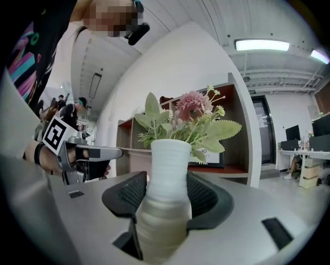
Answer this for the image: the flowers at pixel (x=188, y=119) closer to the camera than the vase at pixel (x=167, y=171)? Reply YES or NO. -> NO
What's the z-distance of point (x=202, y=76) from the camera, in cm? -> 38.4 centimetres
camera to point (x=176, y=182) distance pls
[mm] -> 86 millimetres
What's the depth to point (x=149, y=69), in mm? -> 762 millimetres
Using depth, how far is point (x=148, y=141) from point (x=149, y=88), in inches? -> 27.1 inches
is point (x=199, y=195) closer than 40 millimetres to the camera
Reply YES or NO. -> NO
